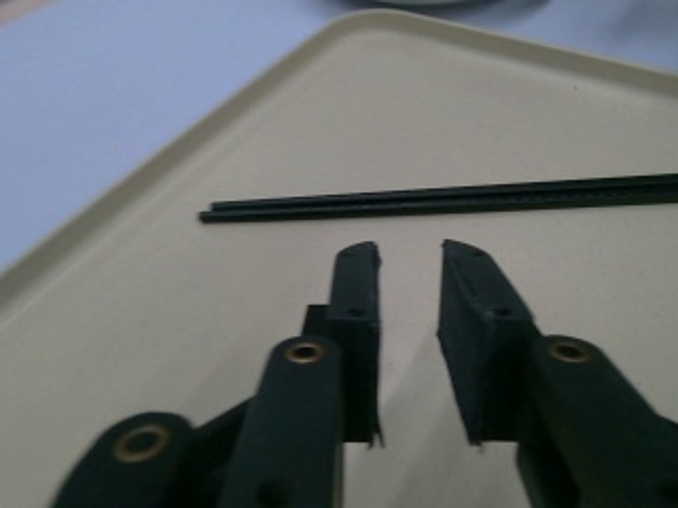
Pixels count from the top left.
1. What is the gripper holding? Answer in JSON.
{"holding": null}
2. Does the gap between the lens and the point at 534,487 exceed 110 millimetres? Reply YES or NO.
NO
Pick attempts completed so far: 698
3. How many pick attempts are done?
698 pick attempts
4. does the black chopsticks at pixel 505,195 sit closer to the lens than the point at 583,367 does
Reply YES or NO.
NO
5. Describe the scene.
A black two-fingered gripper reaches over a beige tray with a raised rim. A pair of thin black sticks, like chopsticks, lies across the tray. The tray rests on a pale bluish surface, with part of another object just visible at the top edge.
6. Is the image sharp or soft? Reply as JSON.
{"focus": "soft"}
